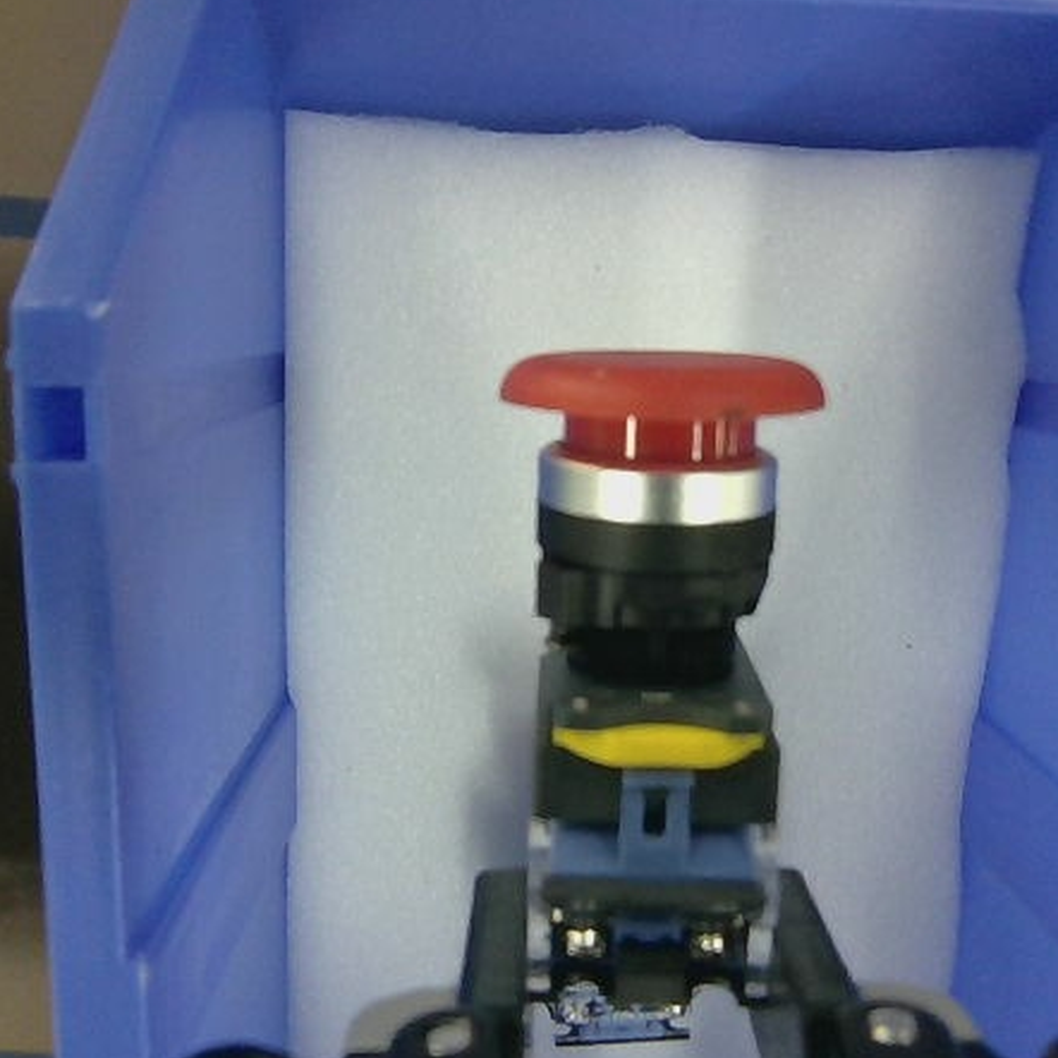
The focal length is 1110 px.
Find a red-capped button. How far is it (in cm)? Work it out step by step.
Pixel: (649, 410)
Endpoints: (542, 409), (819, 409)
Apparent size = 819 - 542 = 277 px
Real size ~ 3.3 cm
Depth = focal length * real size / apparent size = 1110 * 3.3 / 277 = 13.2 cm
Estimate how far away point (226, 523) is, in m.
0.222
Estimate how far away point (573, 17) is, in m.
0.221
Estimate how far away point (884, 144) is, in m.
0.261
